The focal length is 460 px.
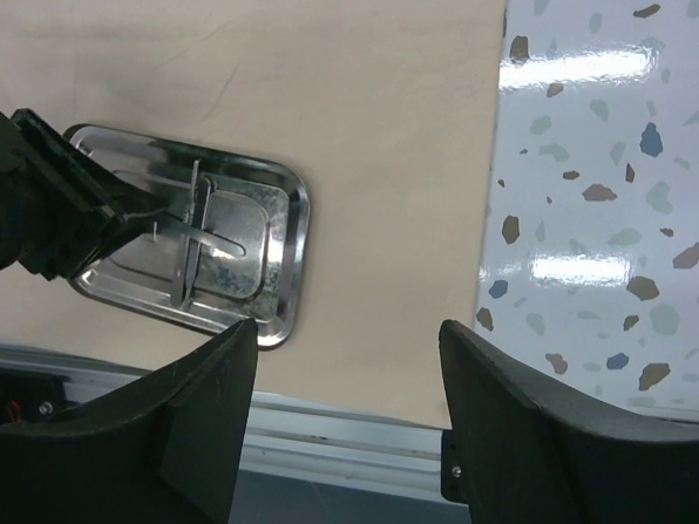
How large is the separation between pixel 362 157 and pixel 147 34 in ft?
0.675

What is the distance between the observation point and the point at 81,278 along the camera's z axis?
0.446m

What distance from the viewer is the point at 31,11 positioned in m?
0.402

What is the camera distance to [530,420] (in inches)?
2.82

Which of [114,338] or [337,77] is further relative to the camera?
[114,338]

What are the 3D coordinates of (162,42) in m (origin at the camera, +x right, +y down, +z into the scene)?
(-0.151, -0.177, 0.374)

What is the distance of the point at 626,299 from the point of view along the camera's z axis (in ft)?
1.059

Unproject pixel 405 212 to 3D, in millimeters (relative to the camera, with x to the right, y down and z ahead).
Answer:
(42, -37, 350)

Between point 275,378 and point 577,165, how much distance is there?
0.299 metres

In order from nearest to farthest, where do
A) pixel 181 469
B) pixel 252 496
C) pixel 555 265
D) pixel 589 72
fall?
pixel 181 469
pixel 589 72
pixel 555 265
pixel 252 496

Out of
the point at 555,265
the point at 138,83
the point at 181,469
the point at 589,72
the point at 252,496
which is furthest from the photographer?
the point at 252,496

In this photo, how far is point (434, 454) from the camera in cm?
39.1

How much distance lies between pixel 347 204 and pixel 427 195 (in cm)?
6.2

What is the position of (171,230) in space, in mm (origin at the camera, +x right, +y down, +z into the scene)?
(-158, -28, 411)

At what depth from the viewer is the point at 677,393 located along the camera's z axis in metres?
0.327

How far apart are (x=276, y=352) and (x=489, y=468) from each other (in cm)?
33.2

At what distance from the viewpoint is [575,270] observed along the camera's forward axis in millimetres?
328

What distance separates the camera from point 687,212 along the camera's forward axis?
30.0cm

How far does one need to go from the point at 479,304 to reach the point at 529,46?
7.19 inches

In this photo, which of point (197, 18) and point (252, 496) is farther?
point (252, 496)

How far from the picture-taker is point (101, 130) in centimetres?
40.6

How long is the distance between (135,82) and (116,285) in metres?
0.186

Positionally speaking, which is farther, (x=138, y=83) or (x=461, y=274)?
(x=138, y=83)
